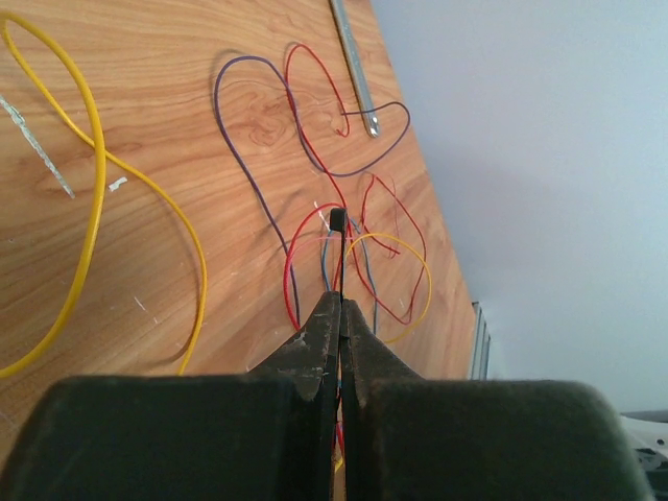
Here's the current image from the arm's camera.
The camera is separated from the spot at pixel [356, 105] by 41.5 cm.
The depth of the spot at pixel [245, 444] is 3.1 cm.
From the look of it, the spot at pixel [213, 325] is 17.9 cm from the camera.
The camera's distance to the spot at pixel [477, 61] comes out to 60.9 cm.
The picture puts the spot at pixel [438, 217] at a depth of 61.7 cm.
